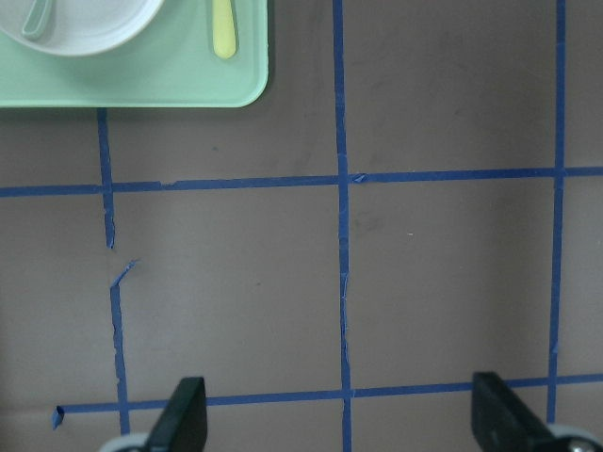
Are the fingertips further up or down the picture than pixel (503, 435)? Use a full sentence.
In the picture, the fingertips appear further up.
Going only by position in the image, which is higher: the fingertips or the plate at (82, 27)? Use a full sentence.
The plate at (82, 27) is higher in the image.
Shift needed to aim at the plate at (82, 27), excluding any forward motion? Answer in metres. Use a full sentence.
Before approaching the plate at (82, 27), the arm must first move 0.233 m left and 0.226 m up.
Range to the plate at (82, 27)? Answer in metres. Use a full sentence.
The camera sees the plate at (82, 27) at a depth of 0.430 m.
